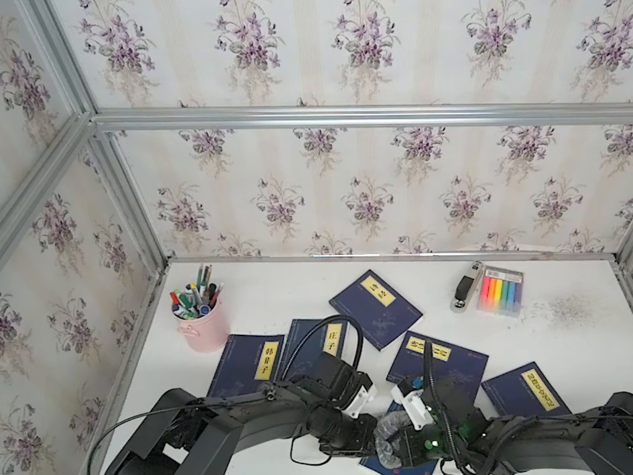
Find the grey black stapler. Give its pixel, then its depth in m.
(465, 293), 1.113 m
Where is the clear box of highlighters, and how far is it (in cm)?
(501, 290), 115.8 cm
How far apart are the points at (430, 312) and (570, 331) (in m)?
0.31
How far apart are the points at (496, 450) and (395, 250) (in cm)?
71.5
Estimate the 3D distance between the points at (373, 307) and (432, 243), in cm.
26.0
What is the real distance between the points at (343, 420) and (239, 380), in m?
0.30
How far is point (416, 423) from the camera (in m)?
0.83
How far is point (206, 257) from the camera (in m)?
1.27
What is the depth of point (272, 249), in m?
1.25
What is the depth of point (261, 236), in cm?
122.6
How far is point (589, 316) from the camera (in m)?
1.13
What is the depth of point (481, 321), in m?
1.12
